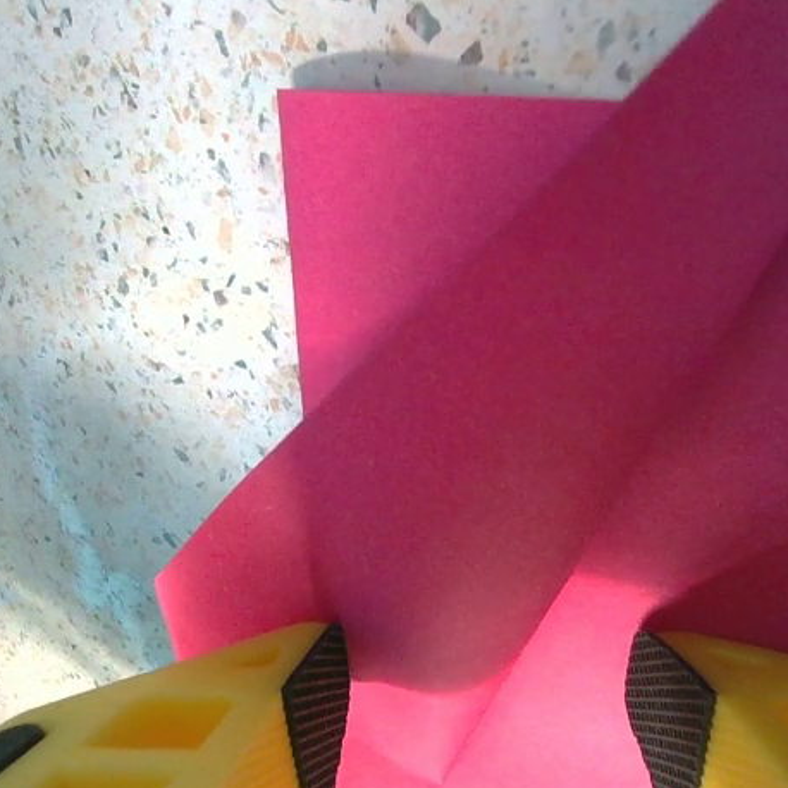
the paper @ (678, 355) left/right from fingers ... right by 1.9 centimeters
